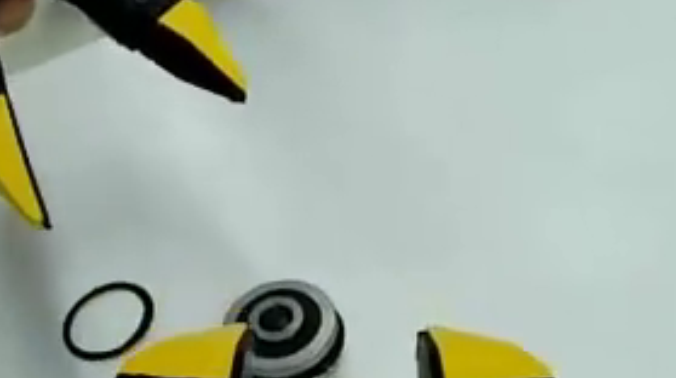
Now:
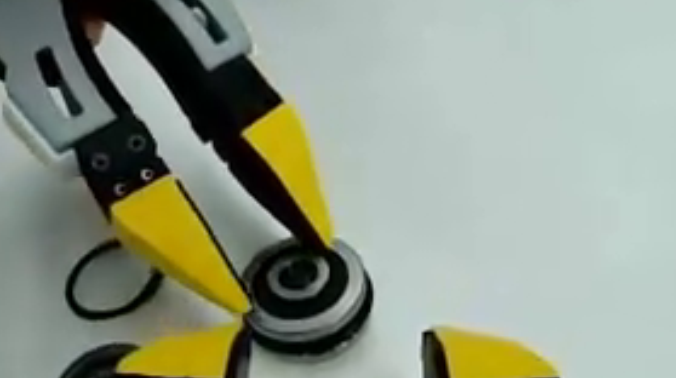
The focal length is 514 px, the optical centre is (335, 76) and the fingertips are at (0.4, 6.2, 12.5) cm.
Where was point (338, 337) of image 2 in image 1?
[314, 370]
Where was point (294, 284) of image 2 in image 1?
[272, 326]
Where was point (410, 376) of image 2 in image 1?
out of view
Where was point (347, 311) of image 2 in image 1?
[321, 348]
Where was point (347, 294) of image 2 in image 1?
[321, 334]
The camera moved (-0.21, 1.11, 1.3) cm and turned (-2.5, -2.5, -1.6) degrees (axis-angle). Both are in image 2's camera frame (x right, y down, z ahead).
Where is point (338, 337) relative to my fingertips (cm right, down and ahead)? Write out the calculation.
In image 1: (314, 370)
Lens distortion: too large to triangulate
Estimated depth ≈ 13.6 cm
Right of the camera ≈ 0.1 cm
Down from the camera ≈ 7.6 cm
From the fingertips = (right, down, depth) − fingertips = (0.1, 7.6, 13.6) − (0.4, 6.2, 12.5) = (-0.3, 1.4, 1.1) cm
Would the fingertips close on that exact spot? maybe
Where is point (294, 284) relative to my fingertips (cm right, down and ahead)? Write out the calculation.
In image 1: (272, 326)
Lens distortion: too large to triangulate
Estimated depth ≈ 14.6 cm
Right of the camera ≈ -1.3 cm
Down from the camera ≈ 6.3 cm
From the fingertips = (right, down, depth) − fingertips = (-1.3, 6.3, 14.6) − (0.4, 6.2, 12.5) = (-1.7, 0.1, 2.1) cm
Would the fingertips close on that exact spot? no
